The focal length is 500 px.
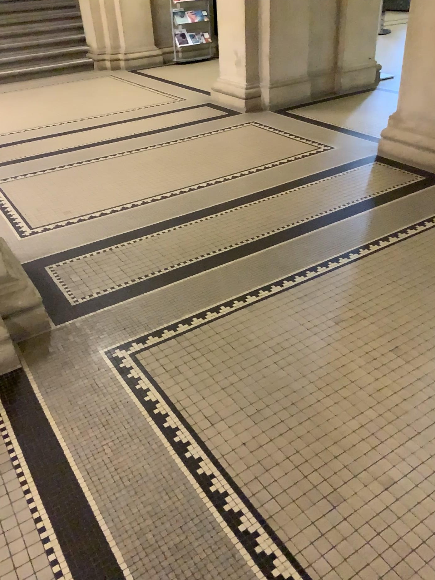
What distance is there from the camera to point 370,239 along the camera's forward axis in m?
2.97

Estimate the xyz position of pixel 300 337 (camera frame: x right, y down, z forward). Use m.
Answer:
(0.37, 0.21, 2.23)

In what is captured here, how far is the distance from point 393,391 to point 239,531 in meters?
0.82

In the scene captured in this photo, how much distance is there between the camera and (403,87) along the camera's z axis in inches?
151

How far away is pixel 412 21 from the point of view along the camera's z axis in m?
3.60

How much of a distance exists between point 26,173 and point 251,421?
11.0 ft

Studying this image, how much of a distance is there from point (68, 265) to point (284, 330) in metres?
1.36

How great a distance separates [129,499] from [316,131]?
422cm

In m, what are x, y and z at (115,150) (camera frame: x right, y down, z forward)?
(-0.97, -1.32, 4.70)

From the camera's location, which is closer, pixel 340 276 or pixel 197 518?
pixel 197 518

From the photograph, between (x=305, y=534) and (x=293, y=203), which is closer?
(x=305, y=534)

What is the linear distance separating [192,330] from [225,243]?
0.87 meters

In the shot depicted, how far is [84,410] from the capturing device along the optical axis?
75.2 inches

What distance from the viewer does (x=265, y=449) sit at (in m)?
1.72

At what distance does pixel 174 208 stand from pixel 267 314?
142cm

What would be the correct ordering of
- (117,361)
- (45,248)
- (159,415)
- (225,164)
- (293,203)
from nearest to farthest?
(159,415), (117,361), (45,248), (293,203), (225,164)

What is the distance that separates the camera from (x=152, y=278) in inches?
106

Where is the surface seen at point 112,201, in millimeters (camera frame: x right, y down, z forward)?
(-768, -649, 3649)

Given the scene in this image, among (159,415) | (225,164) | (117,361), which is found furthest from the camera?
(225,164)

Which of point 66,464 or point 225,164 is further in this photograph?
point 225,164

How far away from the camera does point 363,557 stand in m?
1.40

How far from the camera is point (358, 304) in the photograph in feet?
7.91

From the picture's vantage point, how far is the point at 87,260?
2.92 meters
